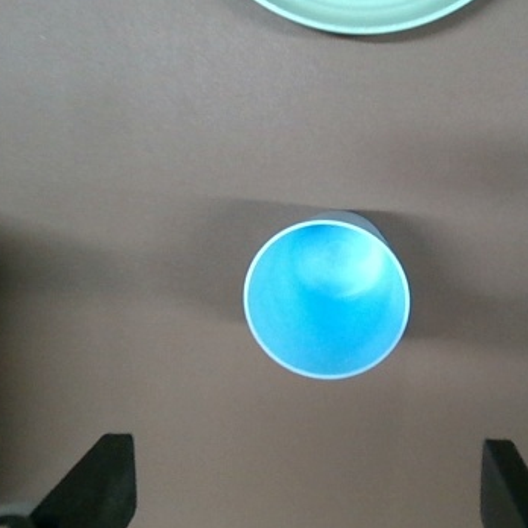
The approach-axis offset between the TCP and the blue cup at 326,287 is 193 millimeters.
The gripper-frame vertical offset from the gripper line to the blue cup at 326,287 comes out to 21 millimeters up.
